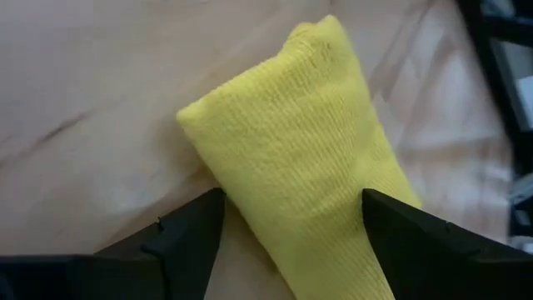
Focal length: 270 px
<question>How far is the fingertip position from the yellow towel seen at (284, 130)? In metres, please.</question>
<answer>~0.032 m</answer>
